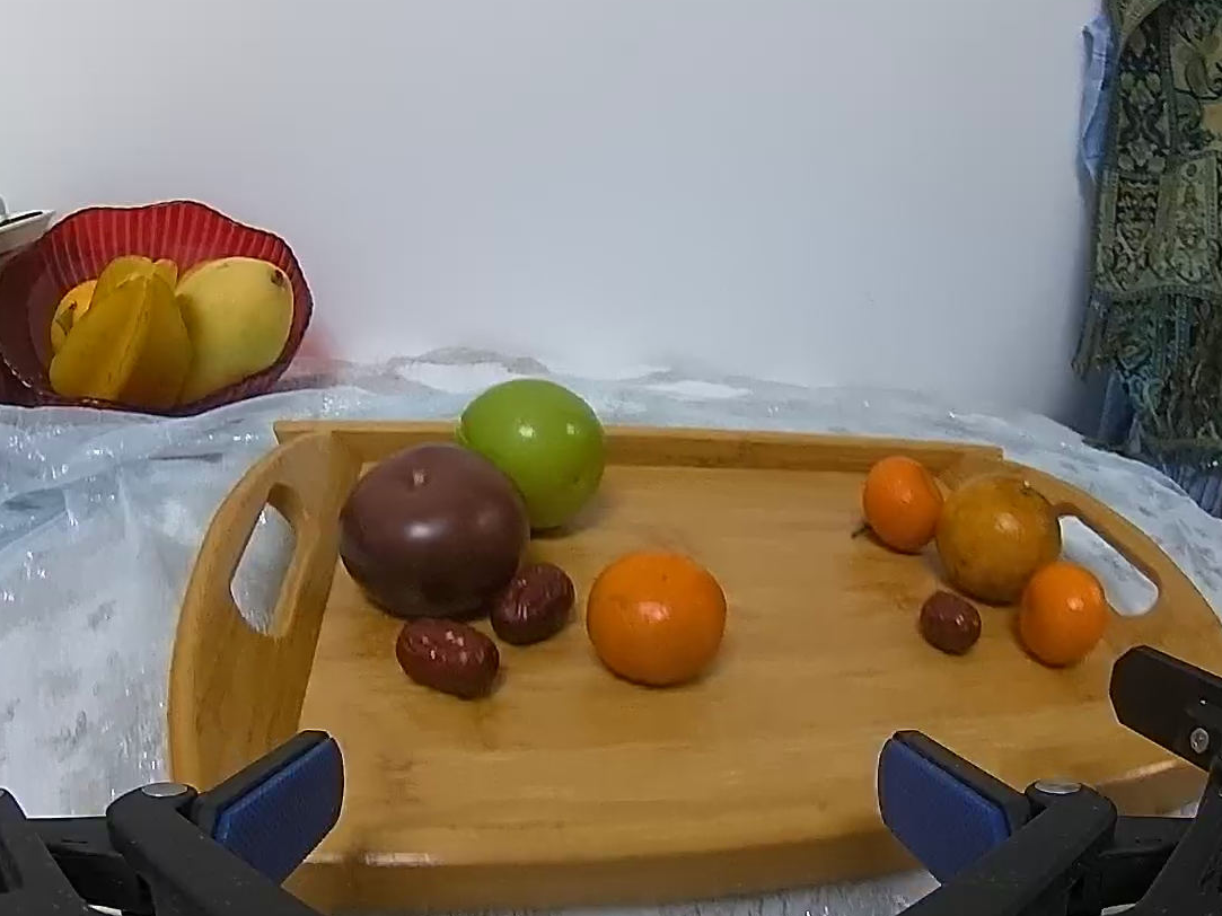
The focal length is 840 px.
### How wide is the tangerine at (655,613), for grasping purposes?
4.2 cm.

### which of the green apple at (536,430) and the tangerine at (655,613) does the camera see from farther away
The green apple.

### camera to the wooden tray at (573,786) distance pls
21.7 cm.

